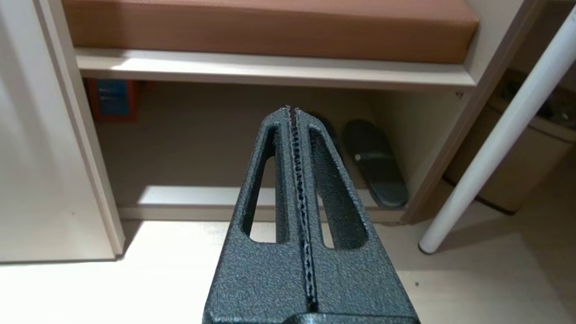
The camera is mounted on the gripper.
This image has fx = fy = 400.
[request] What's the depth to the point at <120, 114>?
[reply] It's roughly 101.9 cm from the lens.
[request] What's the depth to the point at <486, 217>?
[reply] It's roughly 109.2 cm from the lens.
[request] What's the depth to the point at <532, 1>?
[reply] It's roughly 61.6 cm from the lens.
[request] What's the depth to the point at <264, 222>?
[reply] It's roughly 97.0 cm from the lens.
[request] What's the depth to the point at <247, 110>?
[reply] It's roughly 113.1 cm from the lens.
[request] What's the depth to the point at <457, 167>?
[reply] It's roughly 105.7 cm from the lens.
